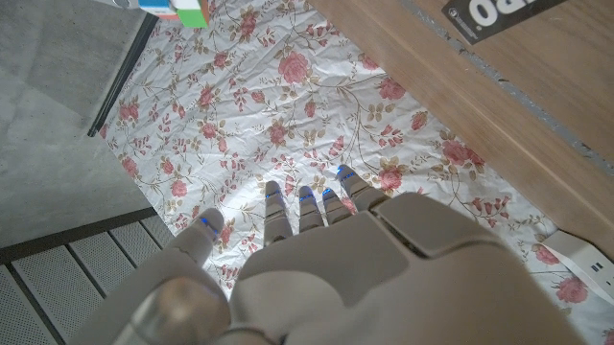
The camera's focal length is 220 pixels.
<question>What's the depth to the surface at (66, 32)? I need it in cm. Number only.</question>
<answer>68.9</answer>
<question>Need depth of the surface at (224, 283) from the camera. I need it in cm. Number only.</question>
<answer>70.0</answer>
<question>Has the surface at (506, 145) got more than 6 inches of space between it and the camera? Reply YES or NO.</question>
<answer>YES</answer>
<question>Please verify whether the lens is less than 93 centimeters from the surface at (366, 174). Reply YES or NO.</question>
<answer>YES</answer>
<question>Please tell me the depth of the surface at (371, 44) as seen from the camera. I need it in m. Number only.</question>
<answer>0.476</answer>
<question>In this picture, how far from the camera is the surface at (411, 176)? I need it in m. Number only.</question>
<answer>0.519</answer>
